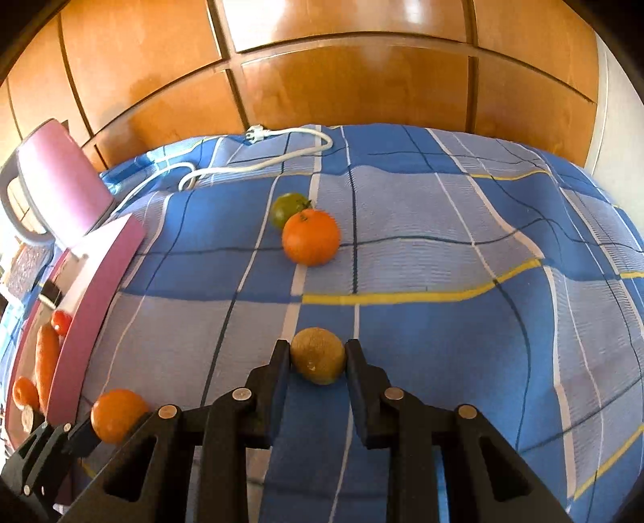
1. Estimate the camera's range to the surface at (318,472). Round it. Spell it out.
Nine centimetres
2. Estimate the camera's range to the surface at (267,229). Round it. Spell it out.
Twenty centimetres
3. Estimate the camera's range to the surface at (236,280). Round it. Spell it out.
Seventeen centimetres
